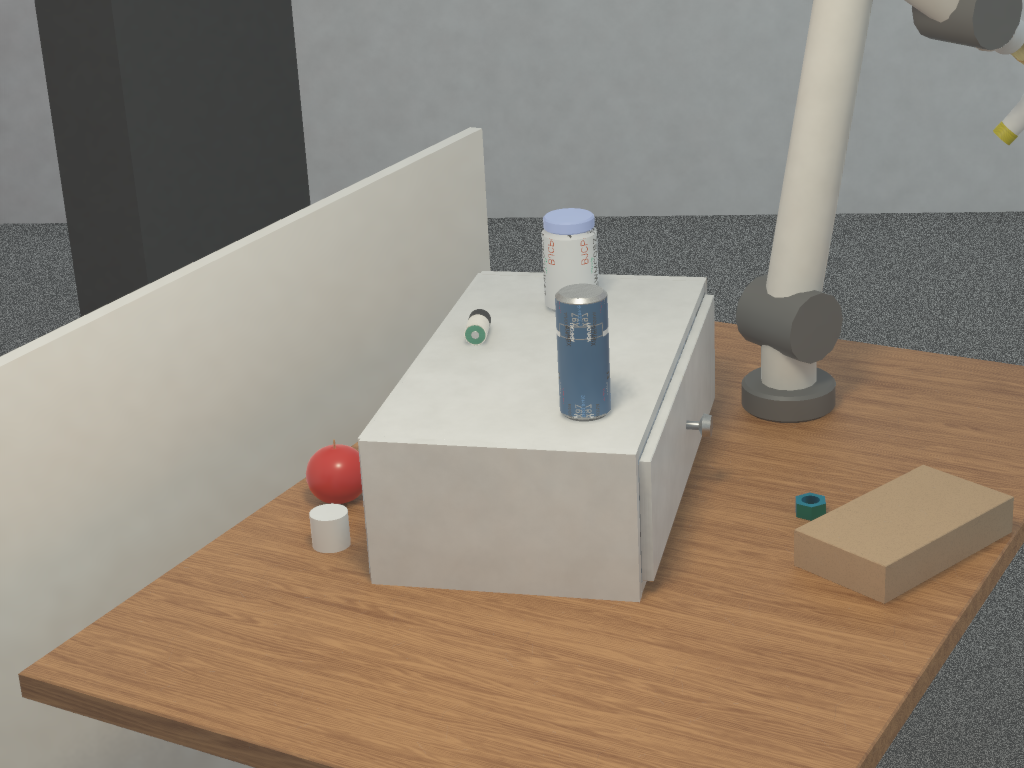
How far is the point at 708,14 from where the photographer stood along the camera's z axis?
495.6cm

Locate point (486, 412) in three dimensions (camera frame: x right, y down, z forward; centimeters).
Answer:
(-2.7, 3.0, 198.3)

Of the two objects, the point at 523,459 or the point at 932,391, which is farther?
the point at 932,391

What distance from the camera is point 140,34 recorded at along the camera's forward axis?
9.865 ft

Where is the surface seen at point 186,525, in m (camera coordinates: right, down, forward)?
(-0.390, 0.170, 2.277)

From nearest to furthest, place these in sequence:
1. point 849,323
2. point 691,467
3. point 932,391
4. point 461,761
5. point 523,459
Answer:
point 461,761
point 523,459
point 691,467
point 932,391
point 849,323

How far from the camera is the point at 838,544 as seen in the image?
6.337 feet

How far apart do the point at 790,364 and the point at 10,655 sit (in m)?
0.972

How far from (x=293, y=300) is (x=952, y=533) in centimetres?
89.5

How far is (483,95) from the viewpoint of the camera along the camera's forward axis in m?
5.112

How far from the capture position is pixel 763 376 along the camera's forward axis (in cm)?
234.5

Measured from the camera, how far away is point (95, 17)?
9.724ft

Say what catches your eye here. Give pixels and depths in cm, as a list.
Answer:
- cylinder [330, 528]: 205.3 cm
- battery [477, 327]: 215.3 cm

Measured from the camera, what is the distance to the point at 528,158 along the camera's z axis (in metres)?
5.165

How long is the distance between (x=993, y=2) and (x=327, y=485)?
0.967 metres

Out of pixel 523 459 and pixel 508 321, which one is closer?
pixel 523 459

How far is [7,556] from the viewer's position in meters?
2.015

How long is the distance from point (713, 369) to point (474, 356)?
36.1cm
